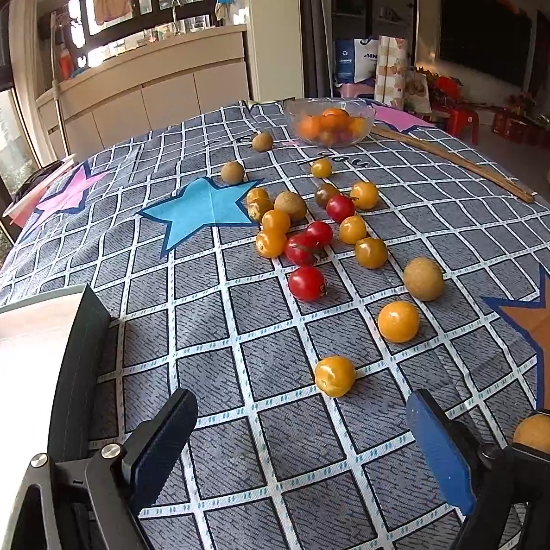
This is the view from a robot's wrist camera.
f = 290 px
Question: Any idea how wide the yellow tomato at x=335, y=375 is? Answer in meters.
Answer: 0.020 m.

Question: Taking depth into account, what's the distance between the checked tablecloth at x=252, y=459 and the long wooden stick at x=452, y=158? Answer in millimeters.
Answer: 413 mm.

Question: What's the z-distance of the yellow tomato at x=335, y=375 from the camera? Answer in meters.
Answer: 0.133 m.

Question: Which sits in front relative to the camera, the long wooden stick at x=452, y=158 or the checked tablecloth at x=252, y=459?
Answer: The checked tablecloth.

